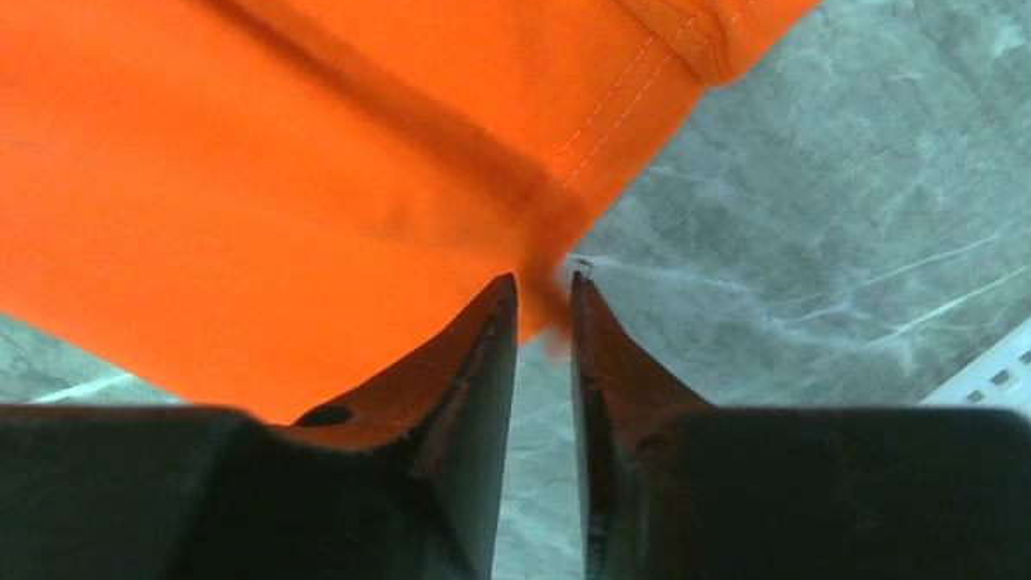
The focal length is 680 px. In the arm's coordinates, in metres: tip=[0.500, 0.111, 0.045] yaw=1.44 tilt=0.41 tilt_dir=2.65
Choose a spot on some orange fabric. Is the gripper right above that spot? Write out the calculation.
Orange fabric: pixel (342, 54)
Going straight down, the gripper lands at: (530, 233)
Error right in the image: about -0.039 m
Error up in the image: about 0.047 m
Image right, in the arm's axes = (cos(yaw), sin(yaw)) = (cos(1.44), sin(1.44)) = (0.130, 0.991)
Image up, in the arm's axes = (-sin(yaw), cos(yaw)) = (-0.991, 0.130)
Move = error right * image right + error up * image up = -0.039 * (0.130, 0.991) + 0.047 * (-0.991, 0.130) = (-0.052, -0.033) m
Goal = tip + move = (0.500, 0.111) + (-0.052, -0.033) = (0.448, 0.078) m
Length of the move = sqrt((-0.052)^2 + (-0.033)^2) = 0.062 m
Lined up (within 0.02 m)? 0.062 >= 0.02, so no
